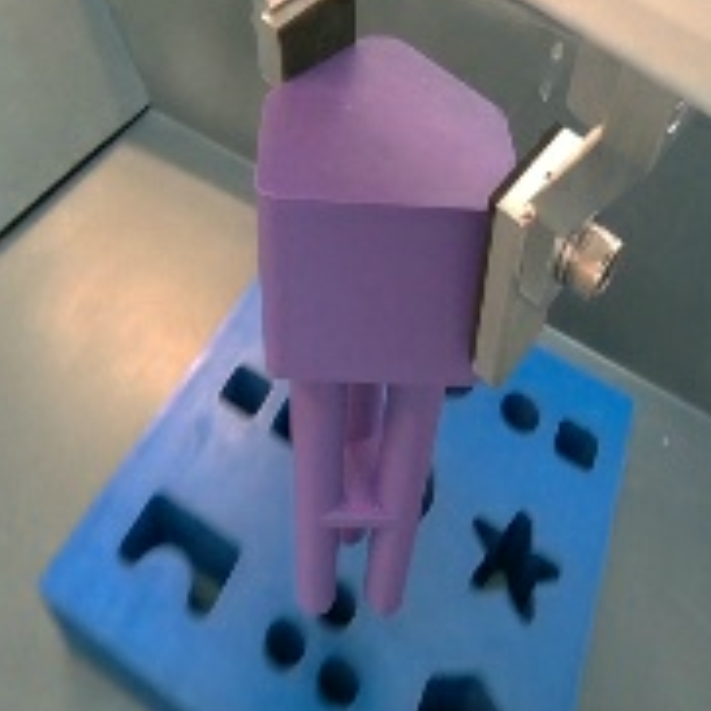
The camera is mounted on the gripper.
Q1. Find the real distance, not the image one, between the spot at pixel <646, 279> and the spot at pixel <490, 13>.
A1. approx. 17 cm

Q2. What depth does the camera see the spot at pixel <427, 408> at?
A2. approx. 15 cm

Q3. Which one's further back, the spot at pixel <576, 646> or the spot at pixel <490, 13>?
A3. the spot at pixel <490, 13>

